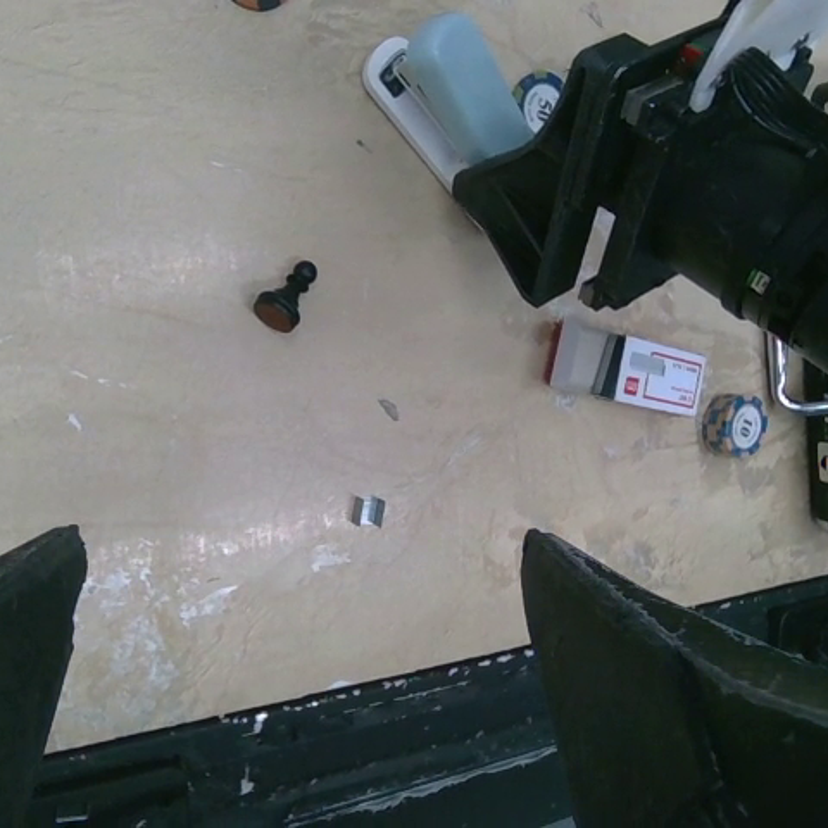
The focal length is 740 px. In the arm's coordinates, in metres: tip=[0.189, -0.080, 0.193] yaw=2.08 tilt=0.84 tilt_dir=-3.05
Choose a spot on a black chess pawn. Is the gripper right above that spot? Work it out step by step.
Black chess pawn: at (278, 302)
Where the gripper would land: (139, 437)
Offset right in the picture ≈ 0.056 m
Offset up in the picture ≈ 0.057 m
Picture right, in the arm's axes = (cos(yaw), sin(yaw)) = (cos(2.08), sin(2.08)) = (-0.487, 0.873)
Picture up, in the arm's axes = (-sin(yaw), cos(yaw)) = (-0.873, -0.487)
Move = offset right × picture right + offset up × picture up = 0.056 × (-0.487, 0.873) + 0.057 × (-0.873, -0.487) = (-0.077, 0.021) m
Goal = tip + move = (0.189, -0.080) + (-0.077, 0.021) = (0.112, -0.059) m
Length of the move = √((-0.077)² + 0.021²) = 0.080 m
Lined up (within 0.02 m)? 0.080 ≥ 0.02, so no
